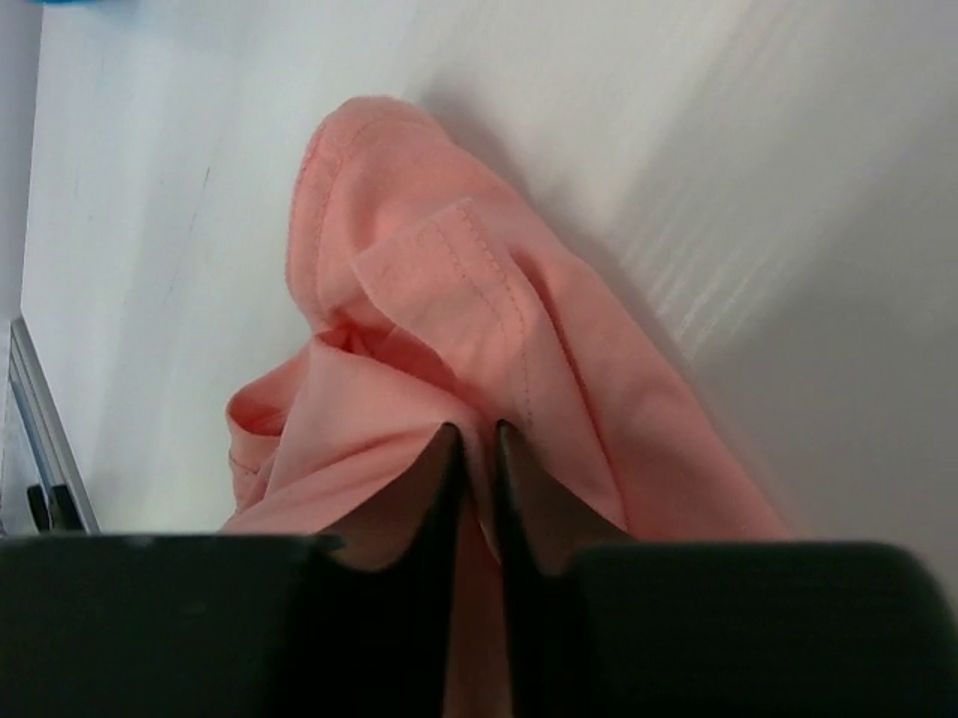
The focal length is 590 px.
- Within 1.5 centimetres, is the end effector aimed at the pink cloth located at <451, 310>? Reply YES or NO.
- NO
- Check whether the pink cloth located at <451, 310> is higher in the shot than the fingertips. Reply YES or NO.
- YES
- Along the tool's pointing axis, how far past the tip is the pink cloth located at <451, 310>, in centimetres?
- about 1.5 centimetres
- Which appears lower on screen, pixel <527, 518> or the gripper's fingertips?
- pixel <527, 518>
